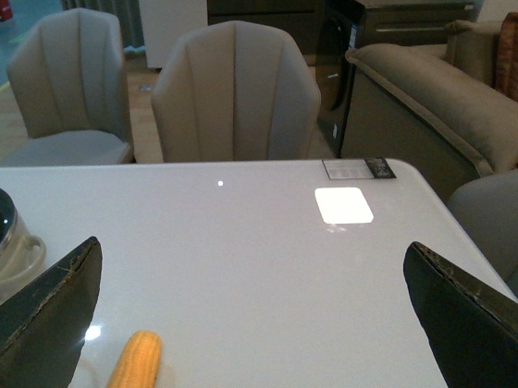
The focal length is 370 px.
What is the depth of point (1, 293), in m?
0.375
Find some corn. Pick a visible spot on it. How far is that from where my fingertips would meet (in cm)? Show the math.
Where the fingertips would meet: pixel (251, 253), depth ≈ 10.0 cm
Corn: pixel (136, 369), depth ≈ 37.3 cm
Forward = object depth − fingertip depth = 37.3 − 10.0 = 27.3 cm
Right of the fingertips ≈ -9.6 cm
Down from the fingertips ≈ 18.1 cm
Straight-line distance = √(forward² + right² + down²) = √(27.3² + (-9.6)² + 18.1²) = 34.1 cm
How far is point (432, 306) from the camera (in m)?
0.088
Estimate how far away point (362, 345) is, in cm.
45.5
